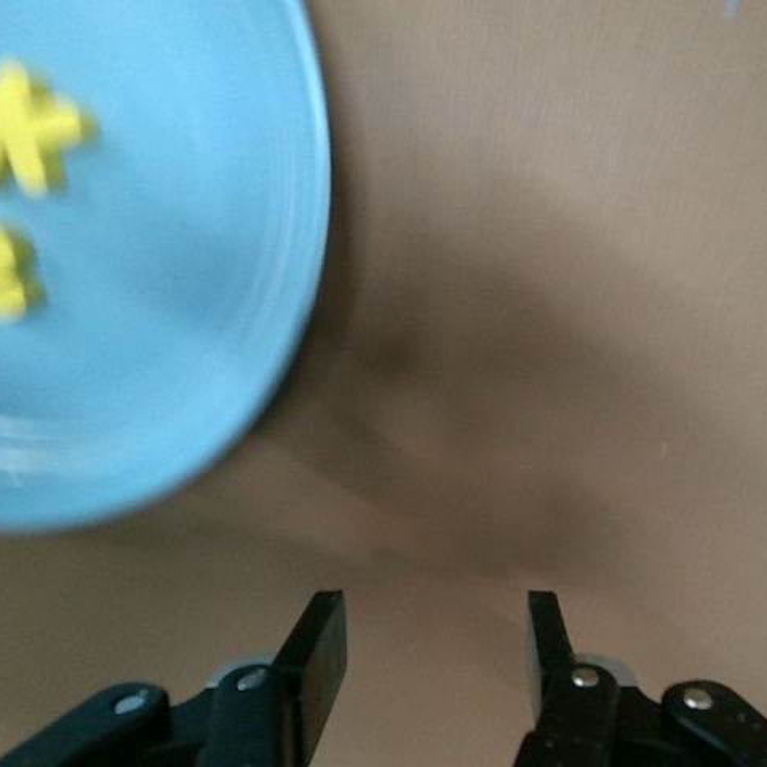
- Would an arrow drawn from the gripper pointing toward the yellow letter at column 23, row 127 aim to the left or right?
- Left.
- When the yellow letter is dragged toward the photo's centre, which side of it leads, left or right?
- Right.
